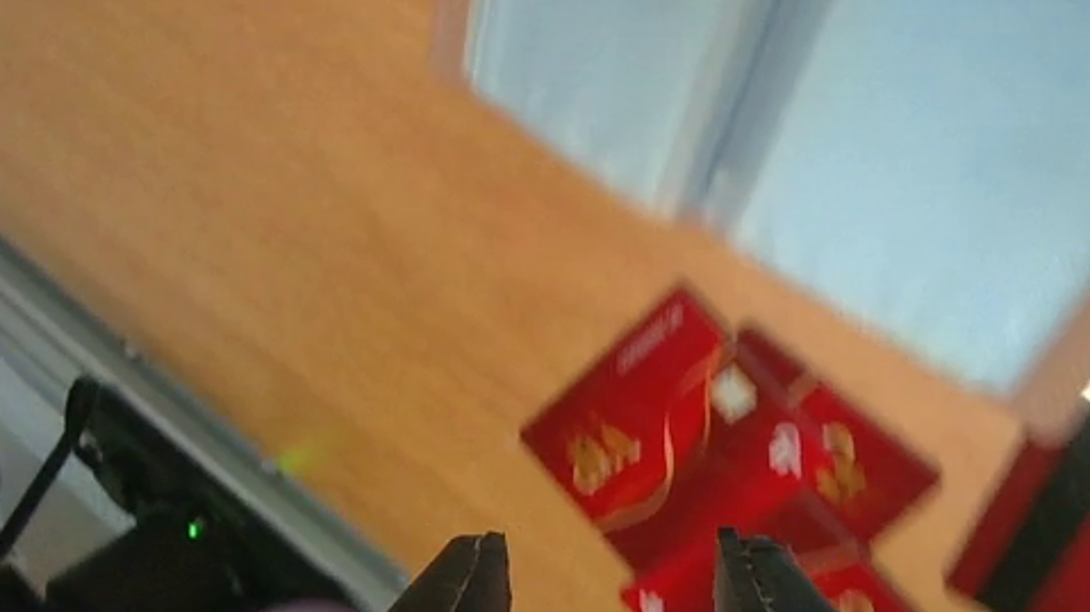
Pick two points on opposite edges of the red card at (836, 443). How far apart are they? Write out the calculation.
Actual size ≈ 5.0 cm
Endpoints: (740, 347), (904, 511)
Apparent size = √((904 − 740)² + (511 − 347)²) = 232 px
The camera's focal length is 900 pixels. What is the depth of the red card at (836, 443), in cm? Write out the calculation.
Depth = focal length × actual size ÷ apparent size = 900 × 5.0 ÷ 232 = 19.4 cm
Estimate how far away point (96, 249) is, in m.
0.374
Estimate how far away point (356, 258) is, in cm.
27.1
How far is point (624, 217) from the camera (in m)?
0.204
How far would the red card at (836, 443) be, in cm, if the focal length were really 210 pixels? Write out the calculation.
Depth = focal length × actual size ÷ apparent size = 210 × 5.0 ÷ 232 = 4.5 cm
